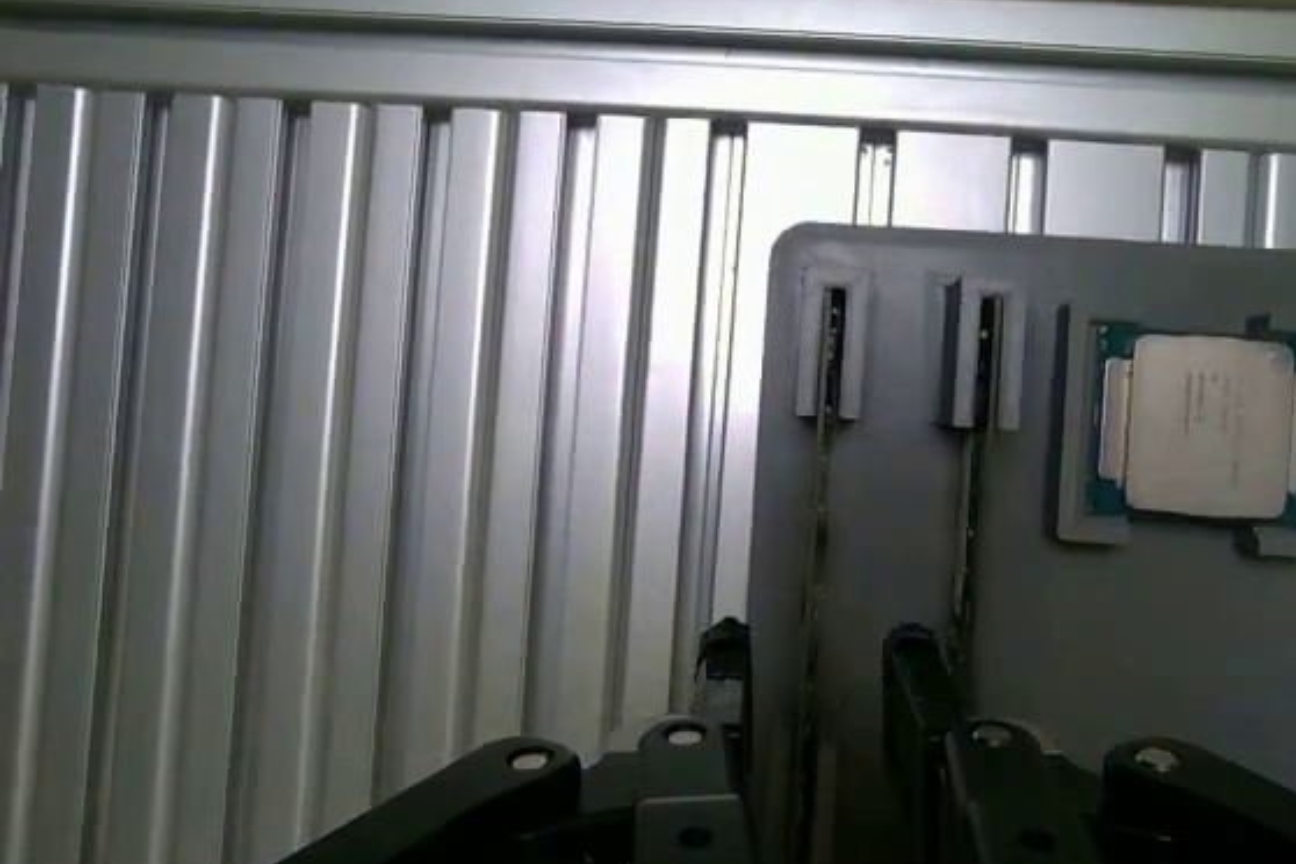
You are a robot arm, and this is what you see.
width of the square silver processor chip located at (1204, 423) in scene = 4 centimeters
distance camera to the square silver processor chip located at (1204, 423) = 21 centimeters
